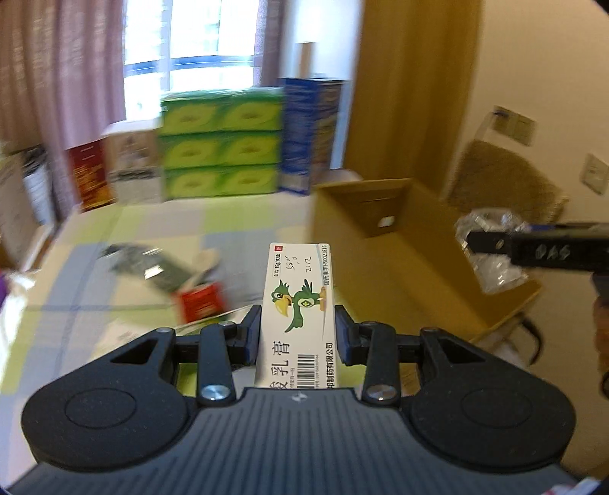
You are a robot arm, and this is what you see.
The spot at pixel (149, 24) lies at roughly 108.9 cm from the camera.
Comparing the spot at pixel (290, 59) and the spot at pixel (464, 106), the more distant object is the spot at pixel (290, 59).
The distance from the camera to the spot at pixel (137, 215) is 56.4 cm.
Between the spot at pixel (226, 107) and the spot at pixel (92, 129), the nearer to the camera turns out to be the spot at pixel (226, 107).
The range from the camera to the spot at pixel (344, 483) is 3.5 cm.
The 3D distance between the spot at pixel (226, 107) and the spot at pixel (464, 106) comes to 86.2 cm.
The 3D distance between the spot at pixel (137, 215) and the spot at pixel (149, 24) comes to 137.6 cm.
